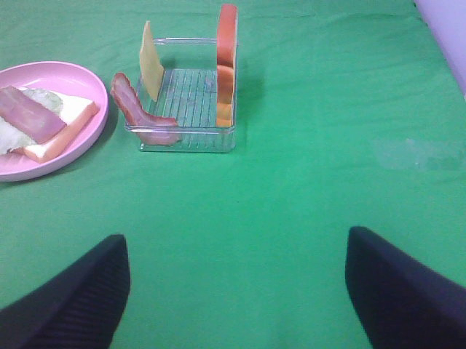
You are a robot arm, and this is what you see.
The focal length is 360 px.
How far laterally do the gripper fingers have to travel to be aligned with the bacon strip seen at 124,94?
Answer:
left 12cm
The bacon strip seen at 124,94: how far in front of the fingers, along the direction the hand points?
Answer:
approx. 33cm
